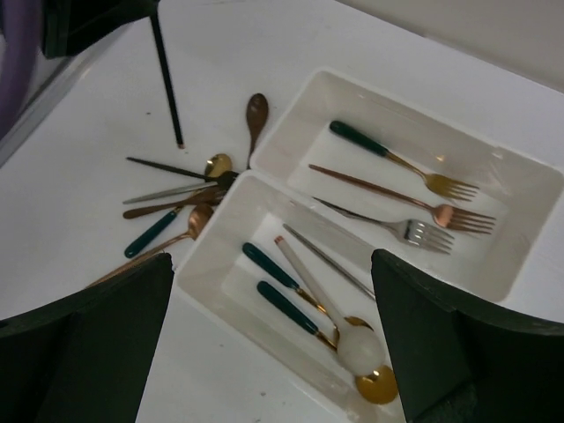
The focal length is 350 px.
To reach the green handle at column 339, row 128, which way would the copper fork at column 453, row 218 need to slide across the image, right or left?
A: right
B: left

B

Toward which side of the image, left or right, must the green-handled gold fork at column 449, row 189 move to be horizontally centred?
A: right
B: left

B

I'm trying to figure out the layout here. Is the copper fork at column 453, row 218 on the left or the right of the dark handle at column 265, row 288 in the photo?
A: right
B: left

A

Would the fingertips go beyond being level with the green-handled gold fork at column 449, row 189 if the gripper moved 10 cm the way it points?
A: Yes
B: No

B

